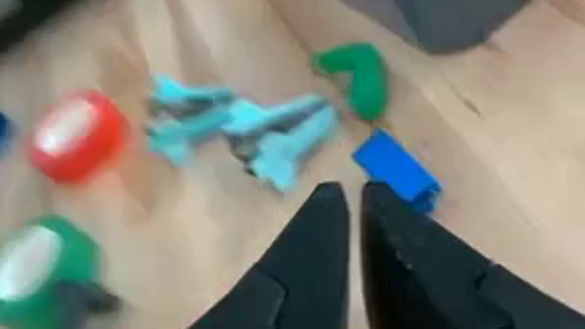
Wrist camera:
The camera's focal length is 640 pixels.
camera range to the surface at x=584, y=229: 22.9 cm.
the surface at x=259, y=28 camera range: 41.9 cm.
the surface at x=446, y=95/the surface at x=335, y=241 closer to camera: The surface at x=335, y=241.
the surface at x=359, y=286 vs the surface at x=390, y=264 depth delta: 17.1 cm.
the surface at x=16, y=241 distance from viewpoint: 36.5 cm.
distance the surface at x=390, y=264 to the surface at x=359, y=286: 17.5 cm.
